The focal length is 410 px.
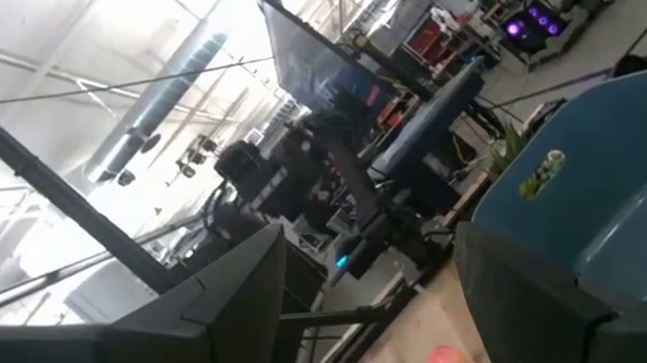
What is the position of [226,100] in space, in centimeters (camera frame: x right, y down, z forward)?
(-107.3, -90.2, 454.2)

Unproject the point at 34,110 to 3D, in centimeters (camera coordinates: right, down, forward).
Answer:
(-209.3, -51.7, 297.7)

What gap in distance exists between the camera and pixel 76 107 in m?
3.27

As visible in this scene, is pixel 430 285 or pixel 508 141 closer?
pixel 508 141

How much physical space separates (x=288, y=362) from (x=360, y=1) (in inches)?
176.55

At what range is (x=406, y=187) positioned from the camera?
44.62 inches

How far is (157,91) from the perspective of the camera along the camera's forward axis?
3630 millimetres

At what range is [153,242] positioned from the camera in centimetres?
437.9

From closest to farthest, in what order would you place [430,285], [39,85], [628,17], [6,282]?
[430,285]
[39,85]
[628,17]
[6,282]

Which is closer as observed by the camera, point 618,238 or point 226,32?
point 618,238

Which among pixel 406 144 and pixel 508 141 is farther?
pixel 406 144

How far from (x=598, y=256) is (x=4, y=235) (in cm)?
433.0

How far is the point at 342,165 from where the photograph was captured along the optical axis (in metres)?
0.82

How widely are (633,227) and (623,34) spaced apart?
3517 mm

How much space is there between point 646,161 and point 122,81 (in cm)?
380.7

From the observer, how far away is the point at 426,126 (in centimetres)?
115.4

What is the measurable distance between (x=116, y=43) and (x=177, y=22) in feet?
1.92

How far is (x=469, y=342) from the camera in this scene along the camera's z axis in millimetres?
497

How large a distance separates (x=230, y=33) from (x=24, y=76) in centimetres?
169.6

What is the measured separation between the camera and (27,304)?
349.4 centimetres

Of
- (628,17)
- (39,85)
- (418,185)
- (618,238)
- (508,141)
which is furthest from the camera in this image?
(628,17)

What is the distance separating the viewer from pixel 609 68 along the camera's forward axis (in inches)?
110.66

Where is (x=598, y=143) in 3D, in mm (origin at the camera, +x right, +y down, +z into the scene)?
(279, -39, 406)
